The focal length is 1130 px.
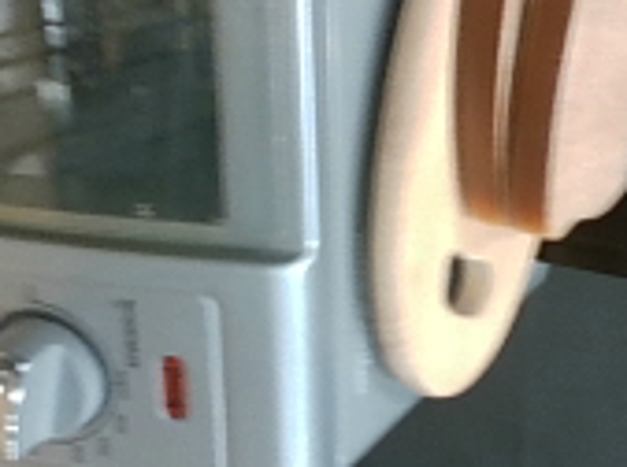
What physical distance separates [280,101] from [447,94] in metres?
0.049

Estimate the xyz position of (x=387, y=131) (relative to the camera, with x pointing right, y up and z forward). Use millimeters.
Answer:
(20, 27, 303)

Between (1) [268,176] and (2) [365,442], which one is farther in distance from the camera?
(2) [365,442]

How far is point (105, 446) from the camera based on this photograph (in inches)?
12.93

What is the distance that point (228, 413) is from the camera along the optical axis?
12.35 inches

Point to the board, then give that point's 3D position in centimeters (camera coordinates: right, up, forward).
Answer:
(443, 242), at (3.7, -0.3, 32.5)

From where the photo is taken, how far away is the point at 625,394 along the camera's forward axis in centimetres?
61.9

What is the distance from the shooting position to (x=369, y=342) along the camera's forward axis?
332 millimetres

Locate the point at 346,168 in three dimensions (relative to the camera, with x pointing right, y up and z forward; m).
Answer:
(0.009, 0.017, 0.302)

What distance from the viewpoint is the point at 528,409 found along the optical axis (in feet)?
2.160

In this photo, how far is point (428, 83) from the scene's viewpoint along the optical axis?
30.0cm

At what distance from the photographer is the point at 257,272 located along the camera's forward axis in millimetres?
297

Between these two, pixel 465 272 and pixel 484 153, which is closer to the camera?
pixel 484 153

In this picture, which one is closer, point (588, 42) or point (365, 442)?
point (588, 42)

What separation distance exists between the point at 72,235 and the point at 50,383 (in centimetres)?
4.1

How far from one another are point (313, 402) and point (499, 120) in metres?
0.093

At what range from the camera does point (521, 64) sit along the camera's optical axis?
0.992ft

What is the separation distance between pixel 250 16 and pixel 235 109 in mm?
24

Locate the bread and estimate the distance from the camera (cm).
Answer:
(565, 57), 29.6 cm
